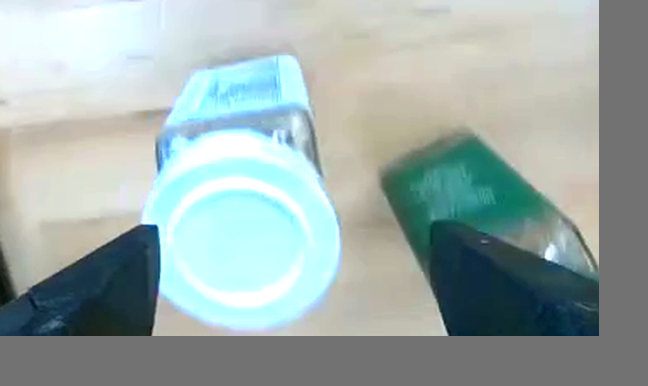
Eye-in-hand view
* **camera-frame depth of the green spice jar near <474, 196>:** 180 millimeters.
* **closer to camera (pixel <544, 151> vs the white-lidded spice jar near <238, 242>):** The white-lidded spice jar near <238, 242>.
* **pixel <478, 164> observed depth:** 198 millimeters.
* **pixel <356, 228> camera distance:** 241 millimeters.
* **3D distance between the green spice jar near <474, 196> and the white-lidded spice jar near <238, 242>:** 93 millimeters.
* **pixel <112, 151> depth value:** 220 millimeters.
